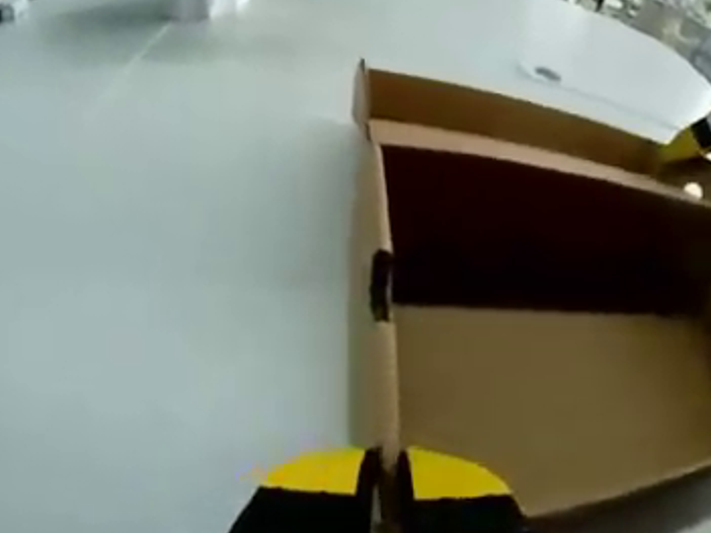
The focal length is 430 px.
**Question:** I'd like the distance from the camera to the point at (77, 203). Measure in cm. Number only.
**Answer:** 26

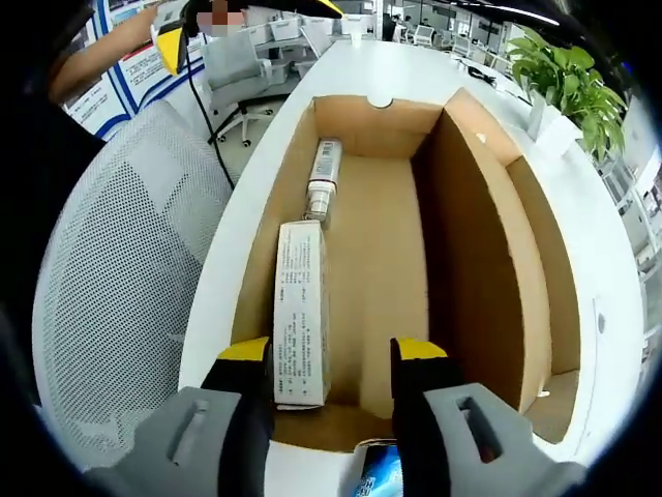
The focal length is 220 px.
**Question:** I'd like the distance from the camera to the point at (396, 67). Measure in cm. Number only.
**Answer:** 53

